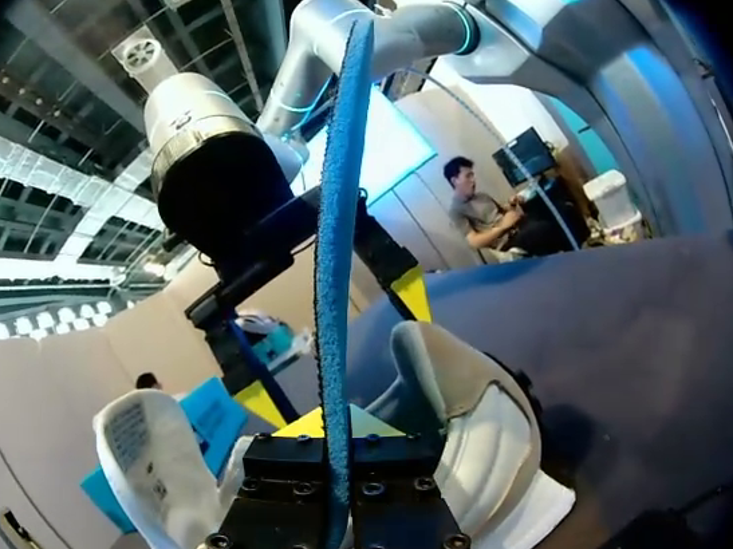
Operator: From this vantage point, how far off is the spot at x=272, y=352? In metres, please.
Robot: 1.84 m
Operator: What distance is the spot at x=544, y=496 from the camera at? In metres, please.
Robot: 0.08 m
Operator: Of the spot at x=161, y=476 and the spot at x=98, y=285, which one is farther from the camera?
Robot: the spot at x=98, y=285
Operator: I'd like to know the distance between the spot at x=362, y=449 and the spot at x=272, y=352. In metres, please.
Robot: 1.94 m
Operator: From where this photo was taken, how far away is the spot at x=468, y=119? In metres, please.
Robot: 2.37 m
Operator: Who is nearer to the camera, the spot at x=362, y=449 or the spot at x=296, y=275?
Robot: the spot at x=362, y=449
